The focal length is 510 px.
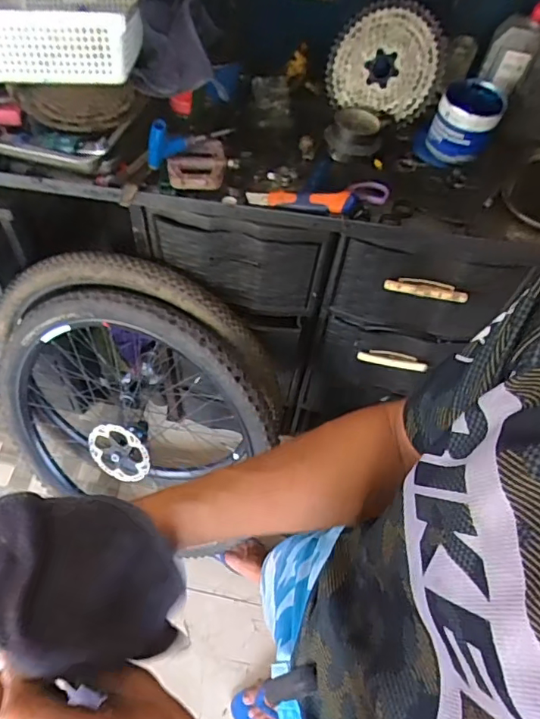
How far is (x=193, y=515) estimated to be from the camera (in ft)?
1.125

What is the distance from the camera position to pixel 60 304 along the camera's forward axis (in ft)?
3.395

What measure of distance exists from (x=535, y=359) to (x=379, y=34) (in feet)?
3.041

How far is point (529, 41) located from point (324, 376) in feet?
2.302

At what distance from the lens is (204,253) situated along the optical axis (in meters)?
0.965

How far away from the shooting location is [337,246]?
0.914 metres

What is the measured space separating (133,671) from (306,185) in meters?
0.855

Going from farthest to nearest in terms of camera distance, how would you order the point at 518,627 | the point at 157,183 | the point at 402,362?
the point at 402,362, the point at 157,183, the point at 518,627

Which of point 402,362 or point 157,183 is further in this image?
point 402,362

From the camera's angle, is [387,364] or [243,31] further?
[387,364]

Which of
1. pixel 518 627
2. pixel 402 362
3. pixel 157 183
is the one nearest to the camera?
pixel 518 627

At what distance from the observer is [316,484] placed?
40.1 cm

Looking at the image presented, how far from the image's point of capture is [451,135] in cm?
94.5

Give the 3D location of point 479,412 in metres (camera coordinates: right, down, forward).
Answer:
(0.107, 0.030, 0.278)

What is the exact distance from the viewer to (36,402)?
4.079 feet

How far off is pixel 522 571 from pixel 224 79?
3.347 feet

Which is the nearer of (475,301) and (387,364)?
(475,301)

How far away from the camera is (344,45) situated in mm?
998

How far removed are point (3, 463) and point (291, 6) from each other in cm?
136.4

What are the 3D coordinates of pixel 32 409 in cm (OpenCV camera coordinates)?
(-61.3, 13.4, 124.1)

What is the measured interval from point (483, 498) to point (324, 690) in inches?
9.64

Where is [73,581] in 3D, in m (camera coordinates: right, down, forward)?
(-0.113, 0.127, 0.269)

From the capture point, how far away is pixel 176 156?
0.898 metres
